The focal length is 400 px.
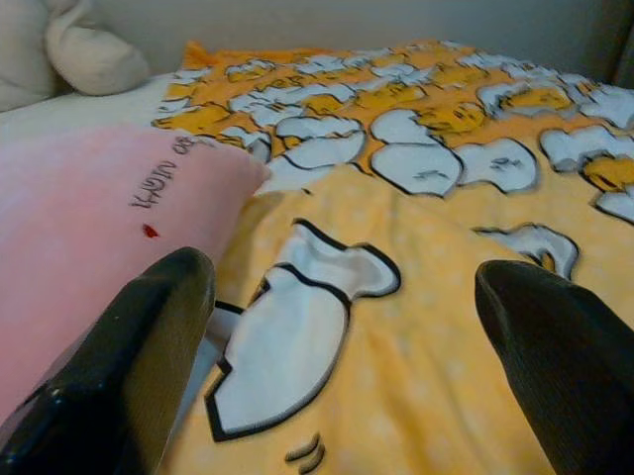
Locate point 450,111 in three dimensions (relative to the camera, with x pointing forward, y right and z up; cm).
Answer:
(65.3, 21.7, 20.2)

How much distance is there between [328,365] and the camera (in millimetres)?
240

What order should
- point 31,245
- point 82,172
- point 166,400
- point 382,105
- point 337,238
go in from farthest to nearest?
point 382,105
point 337,238
point 82,172
point 31,245
point 166,400

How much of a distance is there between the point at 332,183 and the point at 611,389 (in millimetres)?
305

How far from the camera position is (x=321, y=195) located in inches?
13.61

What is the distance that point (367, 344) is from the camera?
23.9cm

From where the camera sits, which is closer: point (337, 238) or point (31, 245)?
point (31, 245)

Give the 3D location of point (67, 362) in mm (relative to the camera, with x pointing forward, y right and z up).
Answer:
(61, -38, -19)

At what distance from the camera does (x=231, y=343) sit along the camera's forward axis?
0.853 ft

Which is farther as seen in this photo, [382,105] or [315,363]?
[382,105]

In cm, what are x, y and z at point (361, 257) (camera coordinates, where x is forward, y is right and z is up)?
(29.4, 3.2, -1.6)

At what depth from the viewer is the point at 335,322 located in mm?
259

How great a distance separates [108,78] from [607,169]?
102.7 centimetres

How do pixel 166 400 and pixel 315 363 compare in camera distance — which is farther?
pixel 315 363

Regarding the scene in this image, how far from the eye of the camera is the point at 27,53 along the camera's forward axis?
953mm

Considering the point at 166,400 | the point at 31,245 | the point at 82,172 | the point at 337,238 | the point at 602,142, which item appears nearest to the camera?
the point at 166,400

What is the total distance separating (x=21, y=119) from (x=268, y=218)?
82.9 centimetres

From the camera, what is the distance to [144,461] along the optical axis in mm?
66

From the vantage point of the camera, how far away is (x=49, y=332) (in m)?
0.182

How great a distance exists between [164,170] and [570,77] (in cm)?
78.3

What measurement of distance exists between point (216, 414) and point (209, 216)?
5.22 inches

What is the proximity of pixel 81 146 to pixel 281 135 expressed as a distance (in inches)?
14.52

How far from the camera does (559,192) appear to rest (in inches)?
16.34
